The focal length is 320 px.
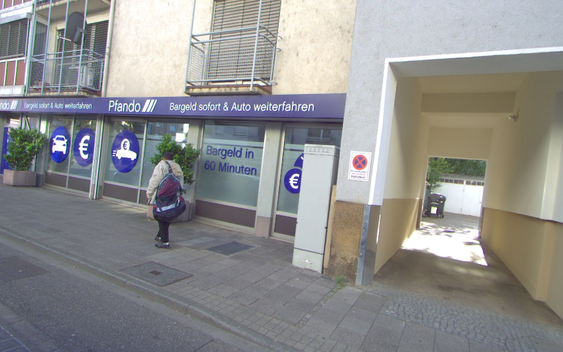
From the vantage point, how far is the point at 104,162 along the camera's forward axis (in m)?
9.58

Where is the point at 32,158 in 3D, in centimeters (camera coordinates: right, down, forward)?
(-843, -56, 1072)

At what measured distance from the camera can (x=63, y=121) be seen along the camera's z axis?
1153cm

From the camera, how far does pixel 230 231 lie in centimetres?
721

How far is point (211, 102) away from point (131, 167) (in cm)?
363

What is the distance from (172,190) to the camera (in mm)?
5194

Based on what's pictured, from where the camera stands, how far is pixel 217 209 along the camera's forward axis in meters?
7.59

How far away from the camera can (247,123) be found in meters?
8.05

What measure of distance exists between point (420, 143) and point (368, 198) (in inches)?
257

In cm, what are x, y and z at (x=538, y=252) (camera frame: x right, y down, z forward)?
(415, 118, 525)

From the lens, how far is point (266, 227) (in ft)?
22.6

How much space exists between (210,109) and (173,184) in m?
2.51

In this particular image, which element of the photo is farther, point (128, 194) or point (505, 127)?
point (505, 127)

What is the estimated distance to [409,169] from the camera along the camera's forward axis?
26.9ft

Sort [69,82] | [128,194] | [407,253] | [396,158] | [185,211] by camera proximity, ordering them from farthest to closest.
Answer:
[69,82] > [128,194] > [407,253] > [396,158] > [185,211]

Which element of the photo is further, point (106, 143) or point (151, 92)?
point (106, 143)

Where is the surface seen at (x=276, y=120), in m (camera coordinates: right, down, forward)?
(-0.11, -1.12, 6.80)

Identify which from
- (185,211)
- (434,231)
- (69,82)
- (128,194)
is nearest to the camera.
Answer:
(185,211)

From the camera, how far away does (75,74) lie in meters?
9.63

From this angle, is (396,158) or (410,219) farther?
(410,219)

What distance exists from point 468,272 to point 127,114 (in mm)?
8639

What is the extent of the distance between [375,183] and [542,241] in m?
2.96

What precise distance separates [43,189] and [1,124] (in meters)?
4.31
